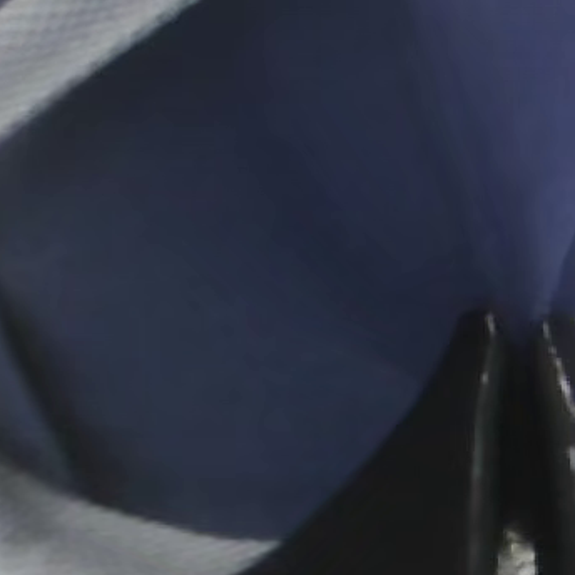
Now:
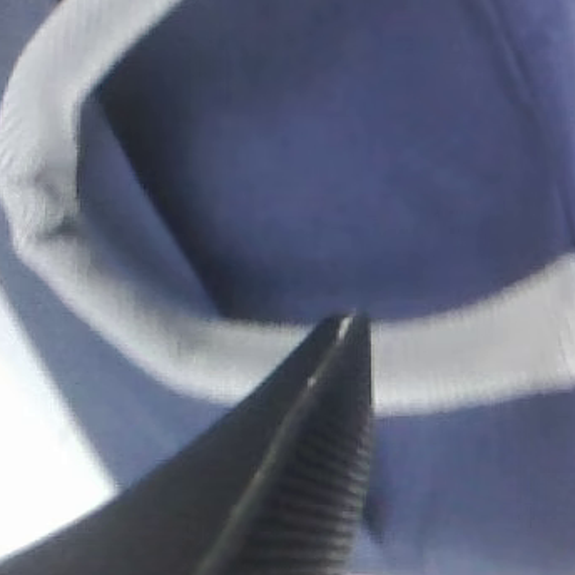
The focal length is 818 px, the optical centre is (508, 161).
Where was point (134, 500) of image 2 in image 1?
on the gripper
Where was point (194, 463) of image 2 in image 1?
on the gripper
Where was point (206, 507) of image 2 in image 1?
on the gripper
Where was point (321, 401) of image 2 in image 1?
on the gripper
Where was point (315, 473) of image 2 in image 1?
on the gripper
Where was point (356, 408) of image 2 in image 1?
on the gripper
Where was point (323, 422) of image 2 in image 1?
on the gripper
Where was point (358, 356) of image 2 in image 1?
on the gripper
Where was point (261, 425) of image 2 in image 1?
on the gripper
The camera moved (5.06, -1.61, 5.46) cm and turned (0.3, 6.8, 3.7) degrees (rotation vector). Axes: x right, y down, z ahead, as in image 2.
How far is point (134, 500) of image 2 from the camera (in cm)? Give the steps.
Match in image 1: it moves with the camera, so can't triangulate
Depth ~ 7.2 cm
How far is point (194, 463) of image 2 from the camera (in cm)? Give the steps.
Match in image 1: it moves with the camera, so can't triangulate
Depth ~ 7.8 cm
